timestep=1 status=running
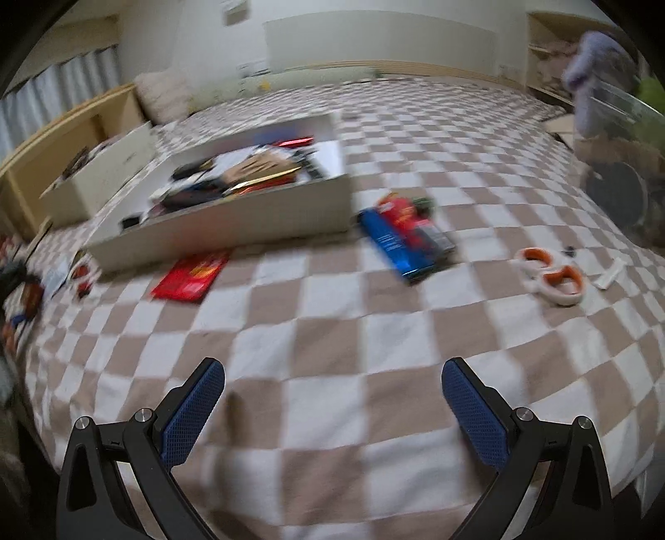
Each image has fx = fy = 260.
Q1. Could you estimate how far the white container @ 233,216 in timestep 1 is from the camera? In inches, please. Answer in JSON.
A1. {"estimate_in": 7.3}

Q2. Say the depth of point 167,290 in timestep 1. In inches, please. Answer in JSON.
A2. {"estimate_in": 6.9}

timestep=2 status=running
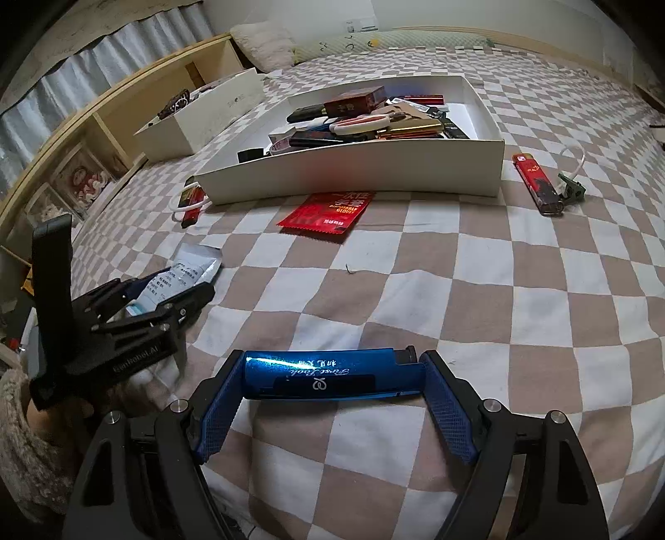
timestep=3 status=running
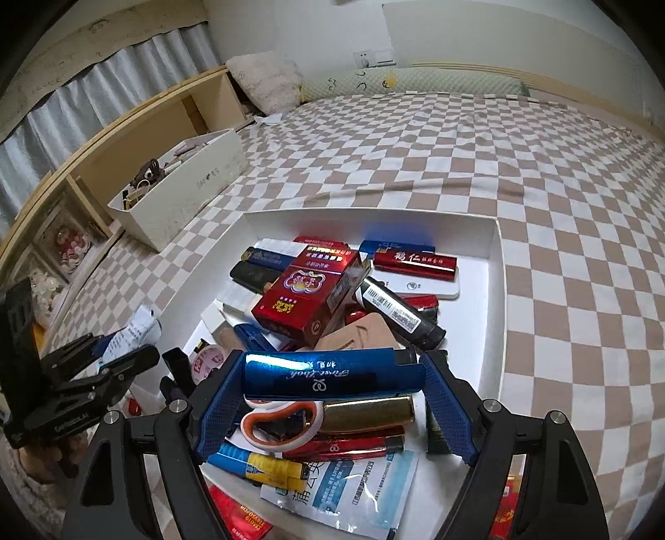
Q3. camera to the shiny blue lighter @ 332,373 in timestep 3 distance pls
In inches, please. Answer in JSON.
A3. {"estimate_in": 4.1}

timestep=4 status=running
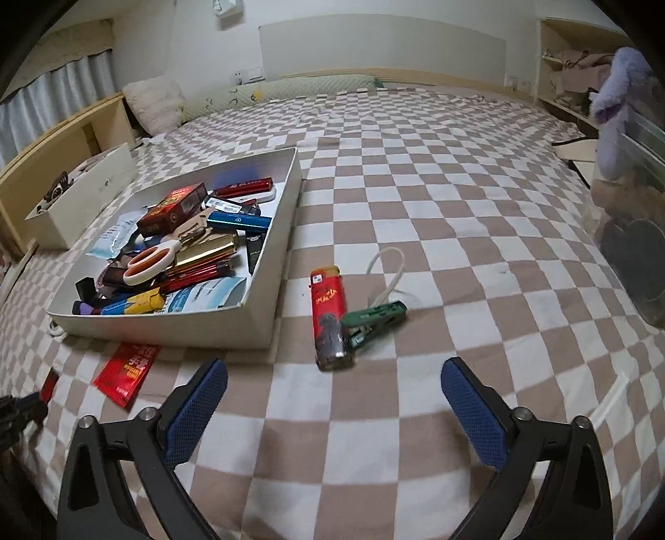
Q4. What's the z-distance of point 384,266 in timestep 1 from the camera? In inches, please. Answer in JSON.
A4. {"estimate_in": 6.8}

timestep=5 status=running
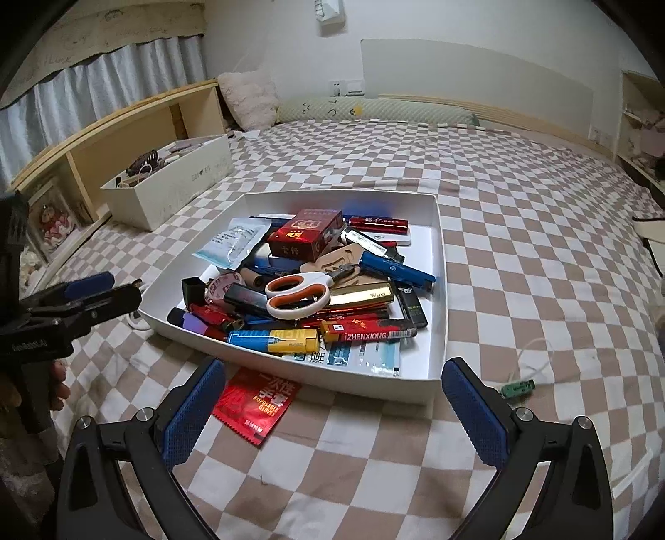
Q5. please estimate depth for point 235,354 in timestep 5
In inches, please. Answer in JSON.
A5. {"estimate_in": 7.4}

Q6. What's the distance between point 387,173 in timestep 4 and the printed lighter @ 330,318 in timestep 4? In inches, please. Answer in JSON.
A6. {"estimate_in": 9.7}

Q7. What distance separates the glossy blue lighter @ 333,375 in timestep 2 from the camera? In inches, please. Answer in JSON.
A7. {"estimate_in": 4.1}

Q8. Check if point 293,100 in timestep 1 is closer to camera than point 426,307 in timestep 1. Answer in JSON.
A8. {"estimate": false}

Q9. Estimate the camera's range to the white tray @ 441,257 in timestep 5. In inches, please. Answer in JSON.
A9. {"estimate_in": 9.4}

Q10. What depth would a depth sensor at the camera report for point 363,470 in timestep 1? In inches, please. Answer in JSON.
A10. {"estimate_in": 3.4}

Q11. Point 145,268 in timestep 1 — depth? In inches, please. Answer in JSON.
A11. {"estimate_in": 8.4}

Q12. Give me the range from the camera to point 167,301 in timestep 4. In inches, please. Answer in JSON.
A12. {"estimate_in": 6.9}

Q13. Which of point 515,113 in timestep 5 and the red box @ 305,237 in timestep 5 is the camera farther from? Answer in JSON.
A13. {"estimate": "point 515,113 in timestep 5"}

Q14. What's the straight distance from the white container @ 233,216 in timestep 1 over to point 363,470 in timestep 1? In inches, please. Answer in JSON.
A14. {"estimate_in": 7.4}

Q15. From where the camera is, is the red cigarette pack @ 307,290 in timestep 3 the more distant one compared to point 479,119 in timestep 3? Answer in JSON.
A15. {"estimate": false}

